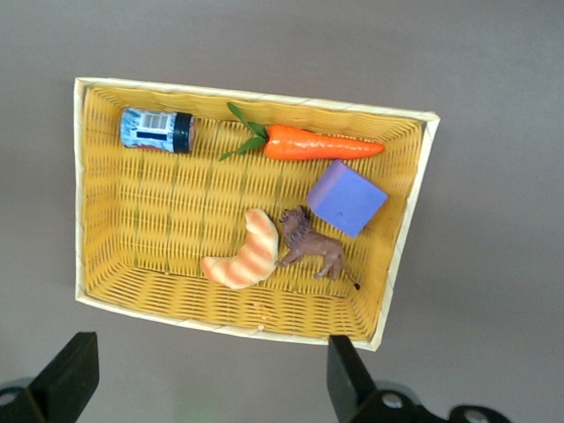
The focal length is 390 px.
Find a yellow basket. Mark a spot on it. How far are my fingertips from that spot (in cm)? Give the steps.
Where the fingertips would meet: pixel (217, 343), depth ~ 16.4 cm
Yellow basket: pixel (156, 212), depth ~ 52.0 cm
Ahead = object depth - fingertip depth = 52.0 - 16.4 = 35.6 cm
Right of the fingertips ~ -10.5 cm
Down from the fingertips ~ -4.5 cm
Straight-line distance = sqrt(ahead**2 + right**2 + down**2) = sqrt(35.6**2 + (-10.5)**2 + (-4.5)**2) = 37.4 cm
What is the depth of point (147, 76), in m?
0.478
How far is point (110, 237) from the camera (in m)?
0.523
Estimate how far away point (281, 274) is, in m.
0.527
